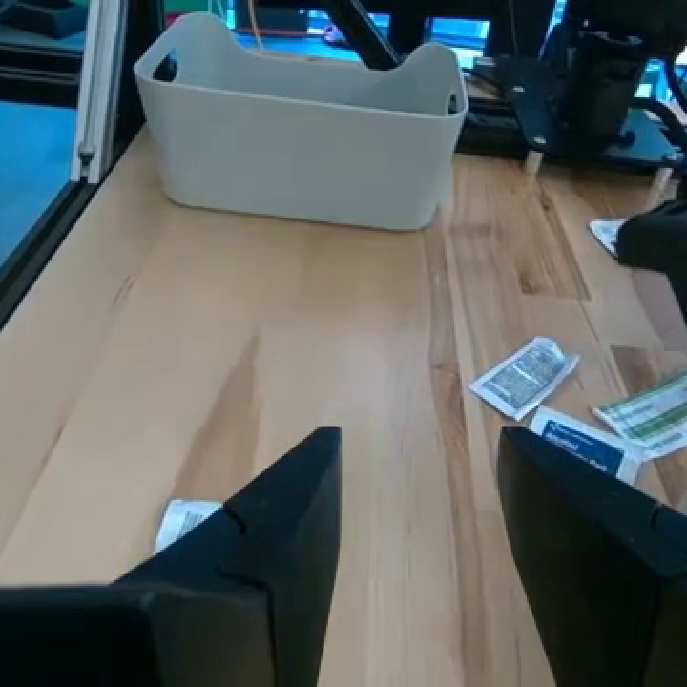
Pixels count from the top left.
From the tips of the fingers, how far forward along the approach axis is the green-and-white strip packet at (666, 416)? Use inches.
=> 7.1 in.
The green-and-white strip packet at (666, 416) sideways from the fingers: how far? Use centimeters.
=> 13.7 cm to the right.
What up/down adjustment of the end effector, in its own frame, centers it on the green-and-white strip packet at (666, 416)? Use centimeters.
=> 8.8 cm down.
